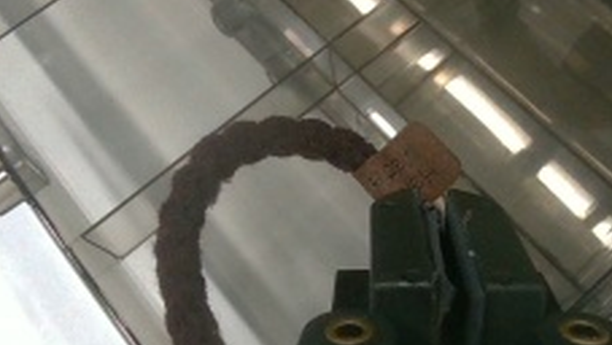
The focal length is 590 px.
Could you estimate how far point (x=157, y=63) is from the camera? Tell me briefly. The depth is 19.7cm.
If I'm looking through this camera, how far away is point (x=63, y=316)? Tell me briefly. Roughly 16.4cm from the viewpoint.
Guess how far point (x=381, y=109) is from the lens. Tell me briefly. It's roughly 18.1cm from the lens.
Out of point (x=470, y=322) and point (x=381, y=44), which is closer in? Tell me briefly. Point (x=470, y=322) is closer.
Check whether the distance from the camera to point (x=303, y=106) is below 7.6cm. no
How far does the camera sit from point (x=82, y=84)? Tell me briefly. Roughly 19.6cm.
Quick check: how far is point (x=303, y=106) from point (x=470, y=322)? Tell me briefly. Roughly 11.9cm.
